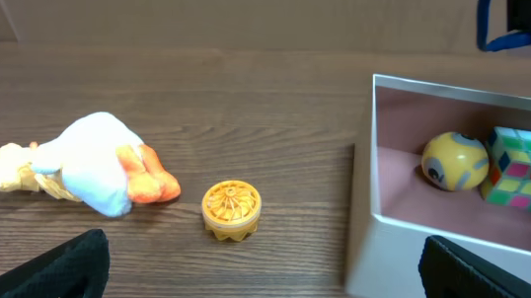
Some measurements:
<question>distance left right from fingers to the yellow ball? Reply in plain English.</question>
<answer>I'd say 7.0 inches to the right.</answer>
<question>Give the horizontal offset in the image from the fingertips to the orange toy at (231, 201). Reply in plain English.</question>
<answer>Just about 1.2 inches to the left.</answer>
<question>Does the multicoloured cube lie on the left-hand or right-hand side of the gripper? Reply in plain English.</question>
<answer>Should be right.</answer>
<question>Forward distance along the tool axis, fingertips to the yellow ball? Reply in plain English.</question>
<answer>7.3 inches from the fingertips.</answer>
